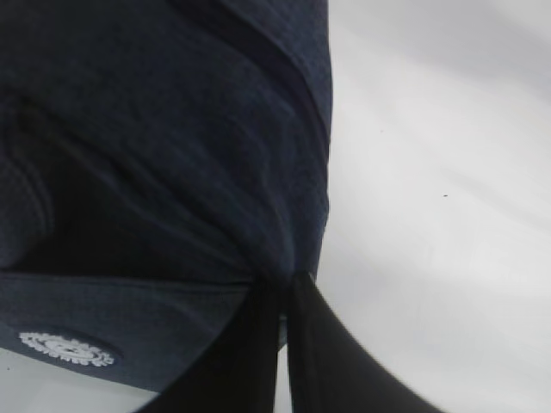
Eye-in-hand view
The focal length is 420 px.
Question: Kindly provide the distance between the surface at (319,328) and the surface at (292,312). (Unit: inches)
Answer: 0.5 in

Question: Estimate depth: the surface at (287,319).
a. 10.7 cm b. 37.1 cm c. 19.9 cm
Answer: a

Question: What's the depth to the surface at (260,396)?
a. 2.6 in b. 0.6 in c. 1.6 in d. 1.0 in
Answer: a

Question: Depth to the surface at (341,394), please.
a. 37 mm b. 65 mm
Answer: b

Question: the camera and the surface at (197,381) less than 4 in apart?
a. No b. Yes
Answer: b

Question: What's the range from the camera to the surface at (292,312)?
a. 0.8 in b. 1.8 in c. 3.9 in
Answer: c

